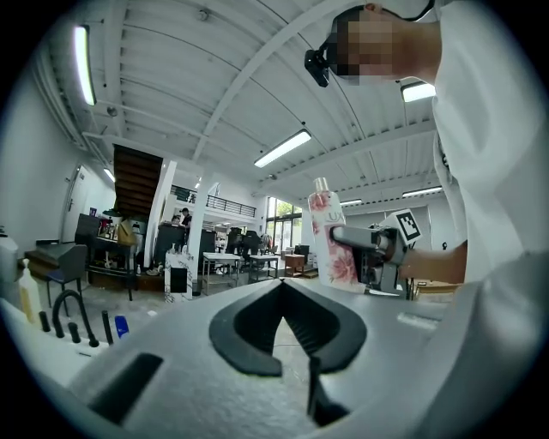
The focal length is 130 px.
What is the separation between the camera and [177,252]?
1.98 m

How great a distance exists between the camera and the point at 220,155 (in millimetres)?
2556

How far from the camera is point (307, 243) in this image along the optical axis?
539.0cm

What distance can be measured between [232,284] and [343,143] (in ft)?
12.11

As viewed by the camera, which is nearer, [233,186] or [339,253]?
[339,253]

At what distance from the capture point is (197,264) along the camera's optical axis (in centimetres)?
230.9

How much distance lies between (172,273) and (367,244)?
2.47m

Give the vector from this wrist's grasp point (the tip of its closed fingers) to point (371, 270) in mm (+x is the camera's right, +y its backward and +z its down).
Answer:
(158, -78, 39)

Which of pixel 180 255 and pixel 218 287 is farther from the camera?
pixel 218 287

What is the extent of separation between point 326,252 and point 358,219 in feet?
18.84

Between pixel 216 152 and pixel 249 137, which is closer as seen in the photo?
pixel 249 137

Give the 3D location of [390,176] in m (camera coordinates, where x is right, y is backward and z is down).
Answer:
(2.885, -2.551, -1.051)

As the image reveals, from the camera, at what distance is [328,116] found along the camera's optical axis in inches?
58.11

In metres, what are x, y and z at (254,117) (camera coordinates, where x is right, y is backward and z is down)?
(-0.325, -1.617, -1.494)

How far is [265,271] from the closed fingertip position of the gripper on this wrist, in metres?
3.75

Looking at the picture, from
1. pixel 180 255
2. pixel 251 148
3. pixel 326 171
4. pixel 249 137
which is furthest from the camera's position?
pixel 326 171

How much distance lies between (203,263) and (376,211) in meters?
5.89

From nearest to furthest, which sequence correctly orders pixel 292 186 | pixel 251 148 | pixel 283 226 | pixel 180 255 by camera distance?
pixel 180 255, pixel 251 148, pixel 292 186, pixel 283 226

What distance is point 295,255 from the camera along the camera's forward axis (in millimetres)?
4258

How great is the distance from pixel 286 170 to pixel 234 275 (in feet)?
9.39

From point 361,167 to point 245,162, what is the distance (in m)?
2.65

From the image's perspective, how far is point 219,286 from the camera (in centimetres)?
253.9

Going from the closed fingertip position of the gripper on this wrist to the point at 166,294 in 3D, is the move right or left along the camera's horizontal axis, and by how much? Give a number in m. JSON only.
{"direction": "left", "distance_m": 1.734}

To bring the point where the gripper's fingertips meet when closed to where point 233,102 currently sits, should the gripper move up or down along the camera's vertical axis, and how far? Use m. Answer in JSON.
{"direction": "up", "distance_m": 1.626}

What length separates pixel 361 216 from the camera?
480.8 cm

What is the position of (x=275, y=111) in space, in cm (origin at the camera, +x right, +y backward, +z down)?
(-0.8, -151.8, -149.0)

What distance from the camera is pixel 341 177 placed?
10.020 feet
